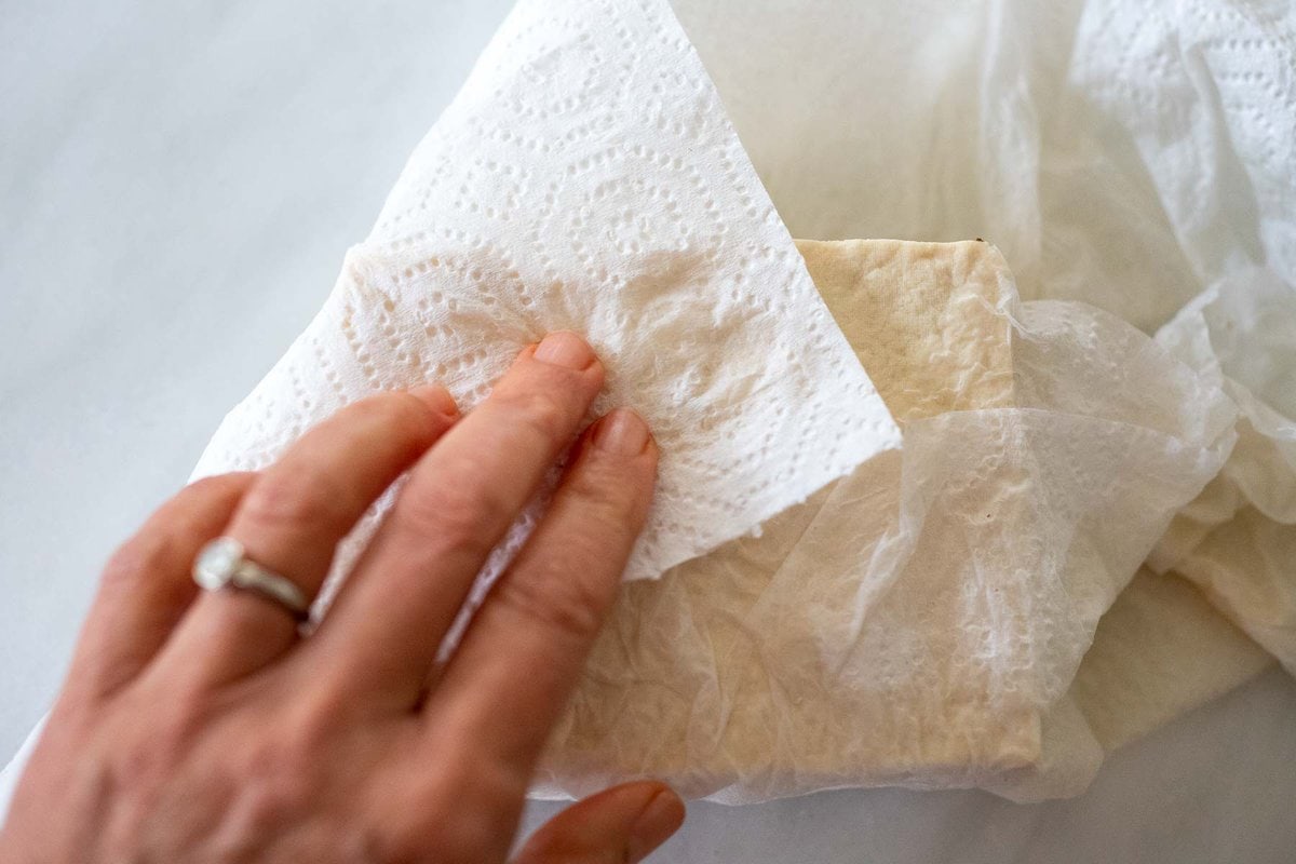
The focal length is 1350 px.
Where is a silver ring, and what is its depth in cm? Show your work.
Position in the image: (245, 576)
Endpoints: (199, 553), (310, 606)
Span in the image = √((310 − 199)² + (606 − 553)²) = 123 px
Real span ≈ 2.2 cm
Depth = focal length × real span / span in the image = 1350 × 2.2 / 123 = 24.1 cm
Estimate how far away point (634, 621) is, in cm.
29.7
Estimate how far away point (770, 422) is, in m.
0.28
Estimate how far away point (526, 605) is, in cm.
25.5
